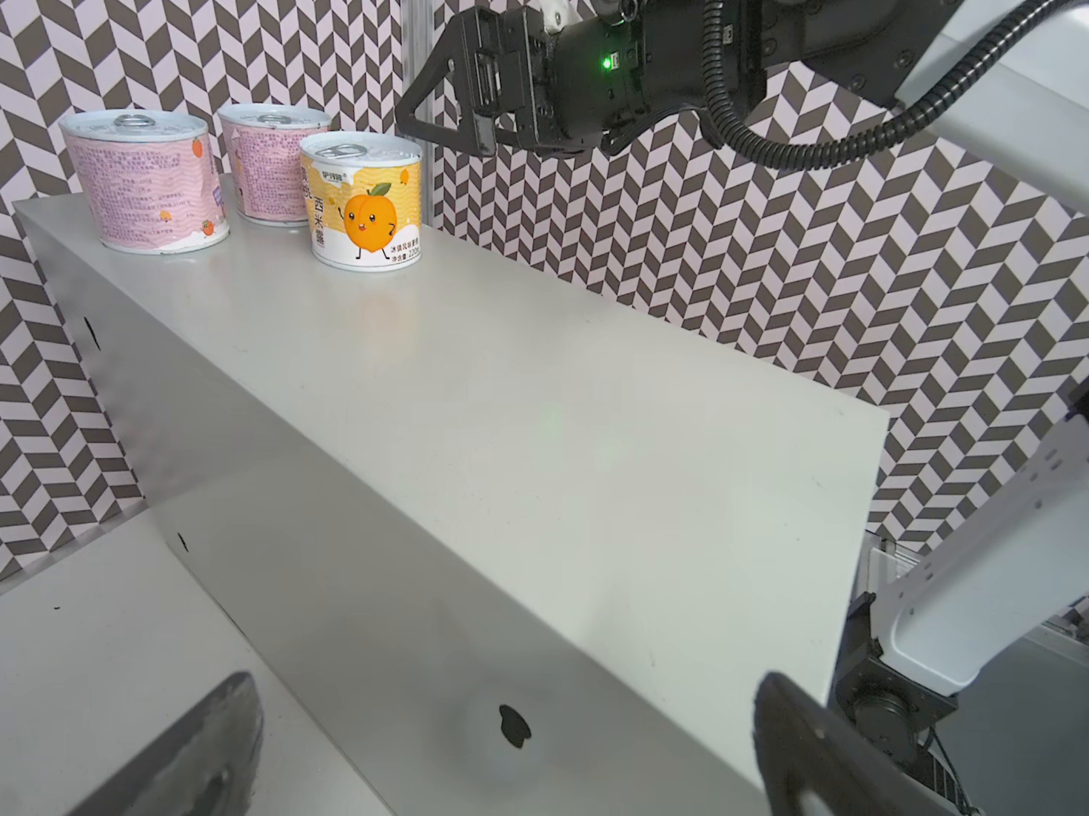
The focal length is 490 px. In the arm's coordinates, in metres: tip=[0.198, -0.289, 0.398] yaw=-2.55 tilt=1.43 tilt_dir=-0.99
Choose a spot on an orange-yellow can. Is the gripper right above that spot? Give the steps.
Orange-yellow can: pixel (363, 200)
Going straight down, the gripper lands at: (484, 787)
Error right in the image ≈ -0.076 m
Error up in the image ≈ 0.269 m
Image right, in the arm's axes = (cos(yaw), sin(yaw)) = (cos(-2.55), sin(-2.55)) = (-0.830, -0.558)
Image up, in the arm's axes = (-sin(yaw), cos(yaw)) = (0.558, -0.830)
Move = error right × image right + error up × image up = -0.076 × (-0.830, -0.558) + 0.269 × (0.558, -0.830) = (0.213, -0.181) m
New position = tip + move = (0.198, -0.289) + (0.213, -0.181) = (0.411, -0.470) m
Length of the move = √(0.213² + (-0.181)²) = 0.280 m
Lined up (within 0.02 m)? 0.280 ≥ 0.02, so no
